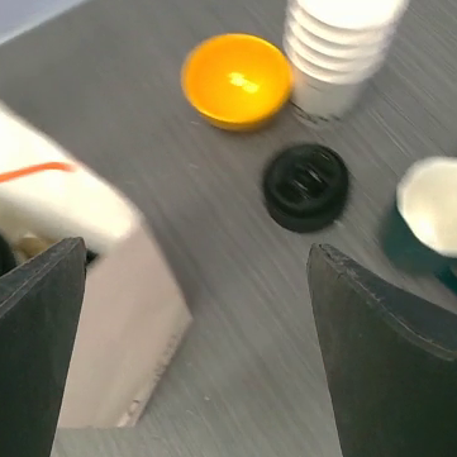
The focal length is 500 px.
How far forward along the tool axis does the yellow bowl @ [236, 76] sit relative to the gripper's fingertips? 38.4 centimetres
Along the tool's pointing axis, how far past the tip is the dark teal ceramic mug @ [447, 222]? 17.6 centimetres
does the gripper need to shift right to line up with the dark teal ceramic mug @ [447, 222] Yes
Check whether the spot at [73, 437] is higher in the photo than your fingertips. No
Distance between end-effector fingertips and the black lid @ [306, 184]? 35.4 centimetres
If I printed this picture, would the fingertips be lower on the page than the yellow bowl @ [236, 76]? Yes
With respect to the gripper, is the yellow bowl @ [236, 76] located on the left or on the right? Right
